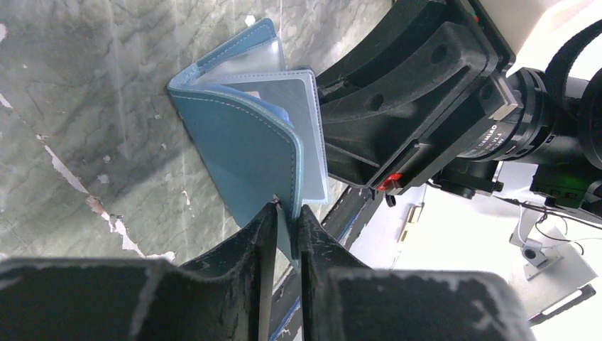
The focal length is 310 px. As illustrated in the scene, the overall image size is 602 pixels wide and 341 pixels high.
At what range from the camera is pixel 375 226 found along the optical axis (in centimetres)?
54.6

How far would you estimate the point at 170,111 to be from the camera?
148 mm

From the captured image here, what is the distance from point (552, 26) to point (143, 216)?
0.635 feet

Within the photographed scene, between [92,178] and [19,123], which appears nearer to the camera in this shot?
[19,123]

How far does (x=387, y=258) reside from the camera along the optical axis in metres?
0.76

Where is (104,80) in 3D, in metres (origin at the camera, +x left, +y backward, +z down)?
(0.077, -0.120, -0.036)

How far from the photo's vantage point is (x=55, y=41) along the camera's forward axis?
0.10 m

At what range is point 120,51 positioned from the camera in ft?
0.40

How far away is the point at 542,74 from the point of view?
16.7cm

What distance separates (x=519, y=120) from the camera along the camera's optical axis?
157 mm

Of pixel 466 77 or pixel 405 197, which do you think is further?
pixel 405 197

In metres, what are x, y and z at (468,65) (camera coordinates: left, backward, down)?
(-0.063, -0.113, -0.040)

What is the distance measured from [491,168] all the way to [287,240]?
35.6 cm

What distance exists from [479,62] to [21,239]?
0.602 feet

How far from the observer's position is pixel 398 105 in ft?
0.44

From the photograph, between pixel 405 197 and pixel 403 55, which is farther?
pixel 405 197

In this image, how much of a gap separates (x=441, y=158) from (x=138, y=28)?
15.2 cm

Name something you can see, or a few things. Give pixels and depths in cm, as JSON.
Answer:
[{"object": "stitched blue card holder", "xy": [242, 142], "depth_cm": 13.6}]
